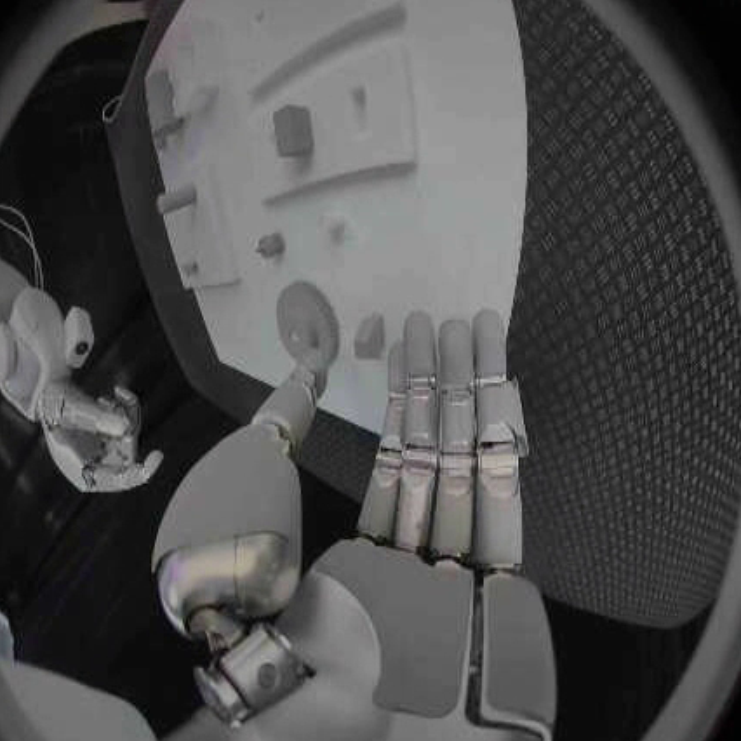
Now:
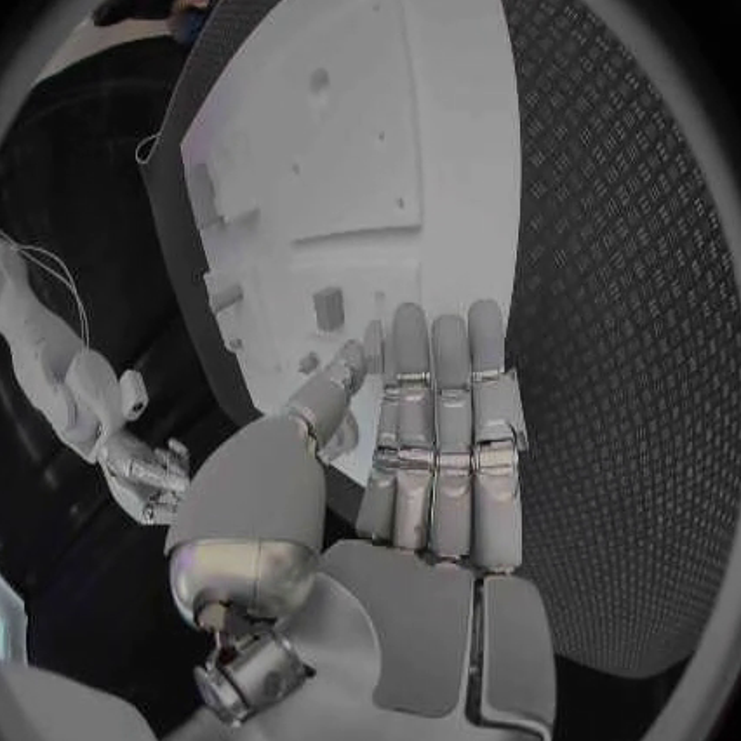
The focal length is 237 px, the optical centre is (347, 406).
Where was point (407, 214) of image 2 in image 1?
[383, 6]
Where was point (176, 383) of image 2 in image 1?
[148, 372]
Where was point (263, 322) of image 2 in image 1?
[218, 221]
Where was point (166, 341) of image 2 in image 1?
[136, 327]
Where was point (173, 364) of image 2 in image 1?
[144, 351]
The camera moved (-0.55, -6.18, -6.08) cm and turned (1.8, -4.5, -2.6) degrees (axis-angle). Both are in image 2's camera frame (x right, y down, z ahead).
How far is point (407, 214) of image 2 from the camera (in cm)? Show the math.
Same point in image 1: (383, 6)
Lens distortion: too large to triangulate
Depth: about 10.8 cm
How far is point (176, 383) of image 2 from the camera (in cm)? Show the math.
Same point in image 1: (148, 372)
Lens distortion: too large to triangulate
Depth: about 126.0 cm
